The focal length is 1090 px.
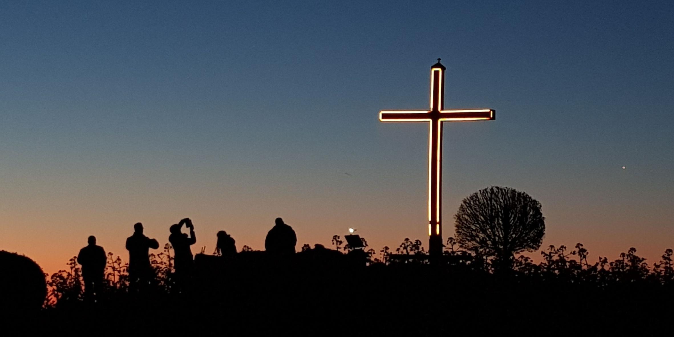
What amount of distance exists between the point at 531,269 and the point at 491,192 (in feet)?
123

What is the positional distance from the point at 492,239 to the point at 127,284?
3694 centimetres

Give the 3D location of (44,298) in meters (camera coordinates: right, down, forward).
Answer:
(-4.17, 1.86, 15.58)

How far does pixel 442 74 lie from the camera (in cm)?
2144

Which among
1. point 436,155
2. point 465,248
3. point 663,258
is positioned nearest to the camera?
point 663,258

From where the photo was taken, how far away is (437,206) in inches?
810

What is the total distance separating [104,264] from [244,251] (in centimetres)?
255

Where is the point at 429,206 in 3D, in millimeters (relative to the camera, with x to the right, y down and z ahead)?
(1747, 723, 20562)

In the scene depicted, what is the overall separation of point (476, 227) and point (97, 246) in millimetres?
36247

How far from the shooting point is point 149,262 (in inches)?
784

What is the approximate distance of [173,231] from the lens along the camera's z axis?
68.3 feet

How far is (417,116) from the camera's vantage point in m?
21.6

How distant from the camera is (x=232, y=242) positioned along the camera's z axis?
2203 cm

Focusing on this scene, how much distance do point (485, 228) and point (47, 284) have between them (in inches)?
1496

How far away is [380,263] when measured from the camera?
60.0ft

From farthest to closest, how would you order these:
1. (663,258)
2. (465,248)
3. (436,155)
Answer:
1. (465,248)
2. (436,155)
3. (663,258)

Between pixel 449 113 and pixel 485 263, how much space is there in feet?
14.2

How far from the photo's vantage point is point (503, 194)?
54781mm

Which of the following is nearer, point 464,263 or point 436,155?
point 464,263

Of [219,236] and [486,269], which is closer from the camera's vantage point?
[486,269]

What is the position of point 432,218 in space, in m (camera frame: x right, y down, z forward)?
(1.79, 0.94, 20.39)

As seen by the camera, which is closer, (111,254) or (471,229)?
(111,254)

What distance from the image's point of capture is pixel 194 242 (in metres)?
21.0
